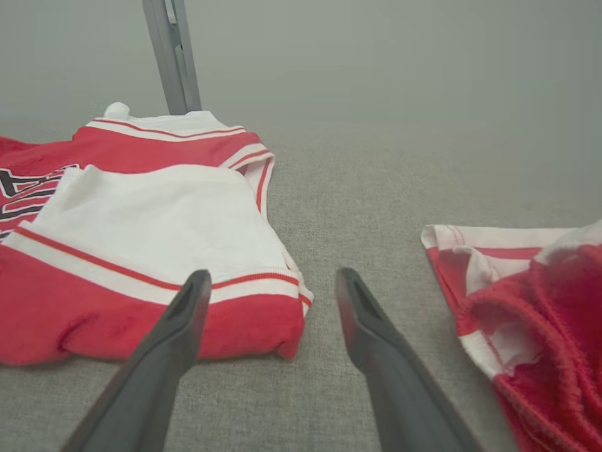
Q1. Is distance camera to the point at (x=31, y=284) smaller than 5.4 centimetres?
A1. Nope

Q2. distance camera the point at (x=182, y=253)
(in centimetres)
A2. 16.4 centimetres

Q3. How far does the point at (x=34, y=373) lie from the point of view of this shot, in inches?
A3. 5.0 inches

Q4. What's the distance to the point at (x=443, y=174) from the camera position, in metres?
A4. 0.283 metres

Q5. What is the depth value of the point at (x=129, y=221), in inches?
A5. 6.9 inches

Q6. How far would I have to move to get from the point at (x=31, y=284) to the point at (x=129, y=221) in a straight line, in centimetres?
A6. 5.9 centimetres

